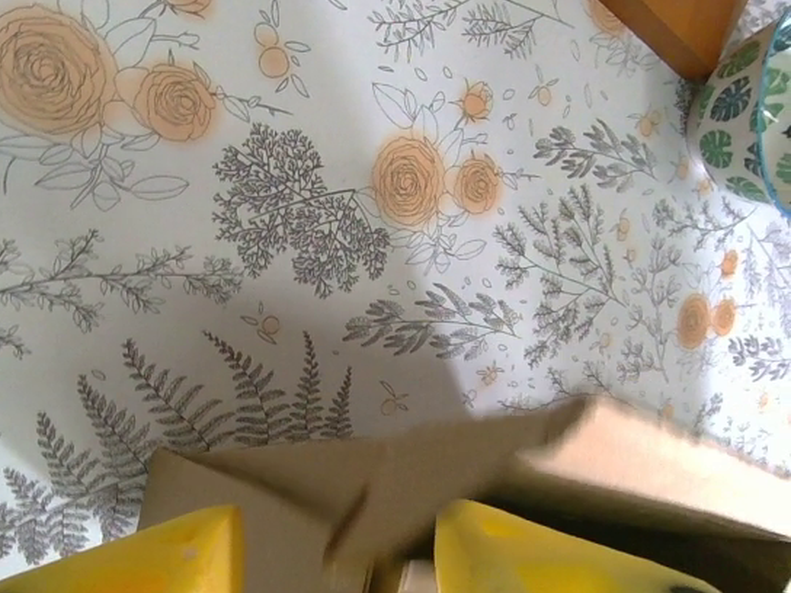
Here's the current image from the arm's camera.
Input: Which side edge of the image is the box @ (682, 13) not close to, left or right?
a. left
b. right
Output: a
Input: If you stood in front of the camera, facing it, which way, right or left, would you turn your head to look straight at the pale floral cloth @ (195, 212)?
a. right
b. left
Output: a
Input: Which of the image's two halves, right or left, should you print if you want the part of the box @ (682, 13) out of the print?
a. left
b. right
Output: a
